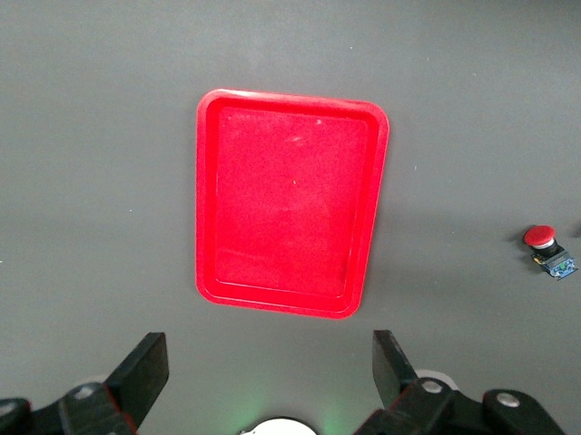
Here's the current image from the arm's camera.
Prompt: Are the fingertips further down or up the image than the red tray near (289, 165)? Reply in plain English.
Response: The fingertips are further down in the image.

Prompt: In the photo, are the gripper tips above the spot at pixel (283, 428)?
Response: Yes.

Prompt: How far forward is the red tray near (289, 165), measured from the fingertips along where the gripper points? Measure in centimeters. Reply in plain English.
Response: Still 37.1 centimeters.

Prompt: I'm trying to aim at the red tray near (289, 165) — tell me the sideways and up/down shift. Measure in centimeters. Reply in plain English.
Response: Move 0.3 centimeters right and 11.4 centimeters up to align with the red tray near (289, 165).

